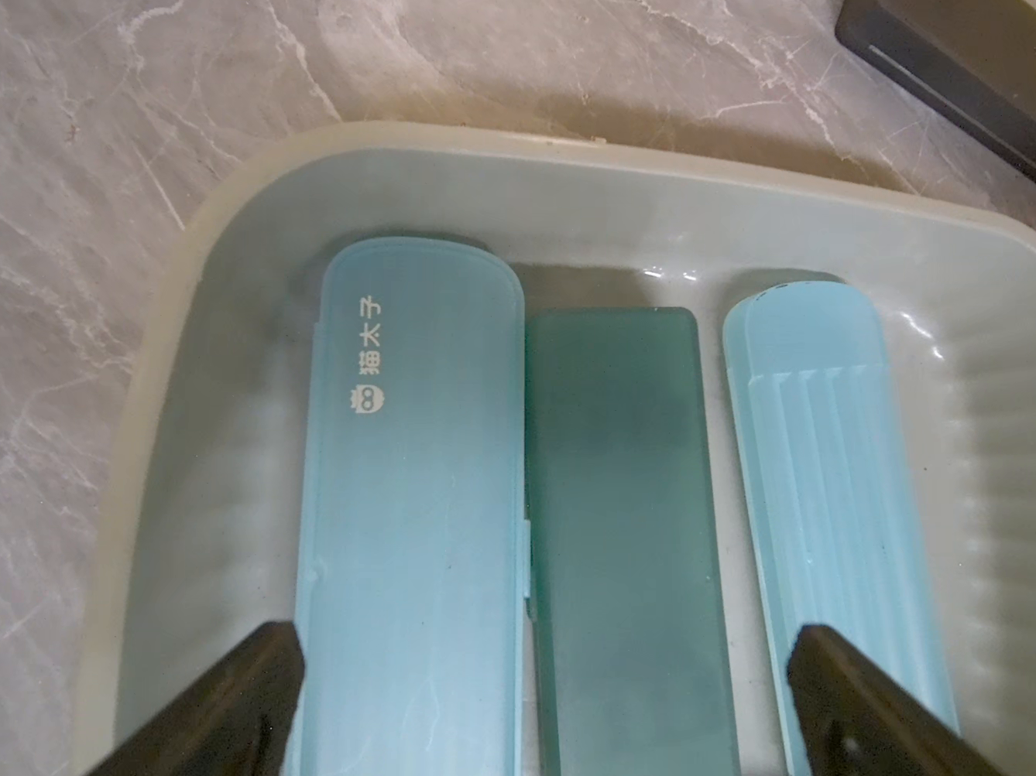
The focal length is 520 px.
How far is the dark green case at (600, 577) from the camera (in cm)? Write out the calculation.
Real span: about 7.0 cm
Opposite edges: (533, 582), (718, 570)
Apparent span = sqrt((718 - 533)^2 + (582 - 570)^2) = 185 px
Distance = focal length * real span / apparent span = 520 * 7.0 / 185 = 19.7 cm
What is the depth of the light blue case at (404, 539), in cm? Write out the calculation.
Real span: about 7.6 cm
Opposite edges: (300, 536), (527, 543)
Apparent span = sqrt((527 - 300)^2 + (543 - 536)^2) = 227 px
Distance = focal length * real span / apparent span = 520 * 7.6 / 227 = 17.4 cm
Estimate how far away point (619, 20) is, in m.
0.257
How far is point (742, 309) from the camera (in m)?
0.223
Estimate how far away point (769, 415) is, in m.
0.216
